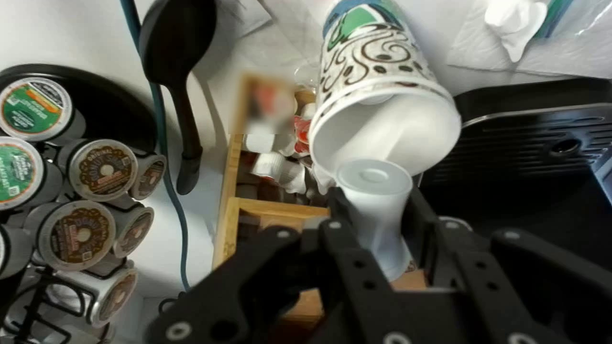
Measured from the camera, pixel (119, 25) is 0.273m away.
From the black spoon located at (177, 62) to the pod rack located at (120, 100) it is 0.095m.
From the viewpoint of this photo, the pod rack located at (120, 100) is 0.324m away.
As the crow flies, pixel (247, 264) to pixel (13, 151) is 0.225m.
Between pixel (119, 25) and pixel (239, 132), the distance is 0.123m.
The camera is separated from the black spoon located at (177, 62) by 0.267m.
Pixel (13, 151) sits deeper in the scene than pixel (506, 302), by 0.153m.
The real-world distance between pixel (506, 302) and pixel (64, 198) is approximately 0.290m.
